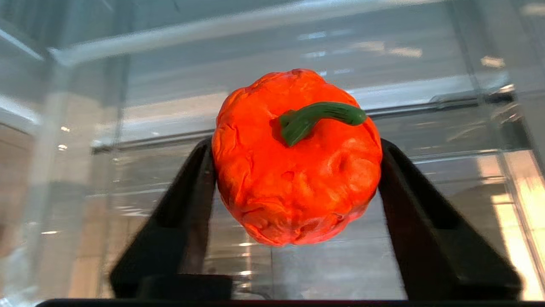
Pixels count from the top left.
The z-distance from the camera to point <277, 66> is 0.290 m.
